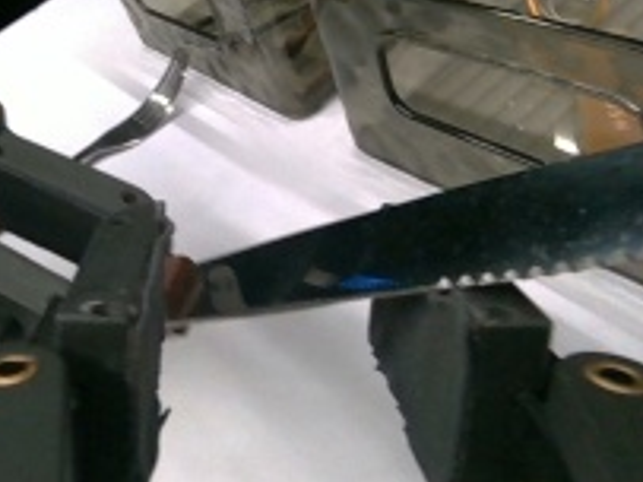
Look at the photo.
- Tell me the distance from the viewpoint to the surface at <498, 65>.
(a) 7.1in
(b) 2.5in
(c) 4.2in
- (a) 7.1in
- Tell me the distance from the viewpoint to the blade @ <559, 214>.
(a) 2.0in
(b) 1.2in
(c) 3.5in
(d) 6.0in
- (c) 3.5in
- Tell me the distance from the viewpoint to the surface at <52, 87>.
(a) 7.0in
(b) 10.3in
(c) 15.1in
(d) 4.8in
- (c) 15.1in
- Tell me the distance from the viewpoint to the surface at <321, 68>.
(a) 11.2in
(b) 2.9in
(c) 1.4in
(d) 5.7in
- (a) 11.2in
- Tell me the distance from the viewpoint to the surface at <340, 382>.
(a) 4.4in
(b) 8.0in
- (b) 8.0in
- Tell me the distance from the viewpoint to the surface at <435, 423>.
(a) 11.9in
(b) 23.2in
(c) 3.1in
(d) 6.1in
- (c) 3.1in
